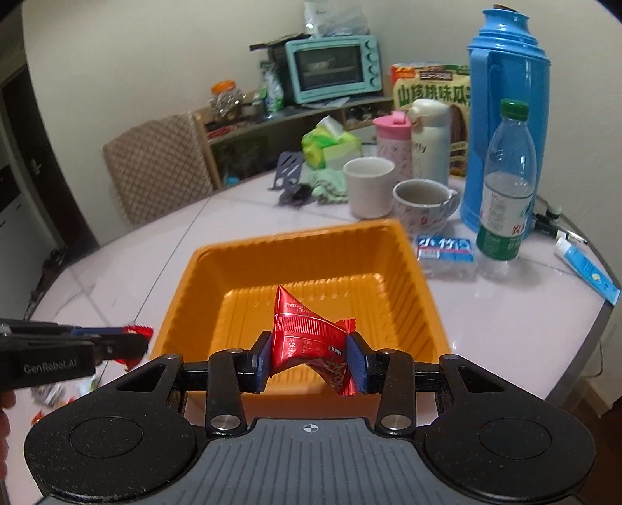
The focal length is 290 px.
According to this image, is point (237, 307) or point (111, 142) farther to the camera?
point (111, 142)

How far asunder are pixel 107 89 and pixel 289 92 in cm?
88.1

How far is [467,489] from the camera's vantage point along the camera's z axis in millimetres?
34

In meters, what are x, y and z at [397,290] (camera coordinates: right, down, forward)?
(0.096, 0.024, 0.313)

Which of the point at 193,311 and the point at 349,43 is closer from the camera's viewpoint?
the point at 193,311

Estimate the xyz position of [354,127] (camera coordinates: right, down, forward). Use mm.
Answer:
(193, -632, 1185)

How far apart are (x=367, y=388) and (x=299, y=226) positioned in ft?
1.40

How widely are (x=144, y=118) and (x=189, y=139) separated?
0.33 meters

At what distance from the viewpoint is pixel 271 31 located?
3.522 feet

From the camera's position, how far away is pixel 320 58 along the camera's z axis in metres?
1.03

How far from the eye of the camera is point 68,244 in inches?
94.57

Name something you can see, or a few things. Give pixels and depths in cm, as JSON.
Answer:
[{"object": "larger red snack packet", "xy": [307, 333], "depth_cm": 13.3}]

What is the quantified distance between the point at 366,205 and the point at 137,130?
41.70 inches

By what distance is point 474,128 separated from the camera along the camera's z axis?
297 millimetres

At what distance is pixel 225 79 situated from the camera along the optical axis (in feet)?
3.71

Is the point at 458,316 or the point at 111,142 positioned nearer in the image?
the point at 458,316

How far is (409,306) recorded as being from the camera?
275 millimetres

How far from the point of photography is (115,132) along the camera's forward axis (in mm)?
1050
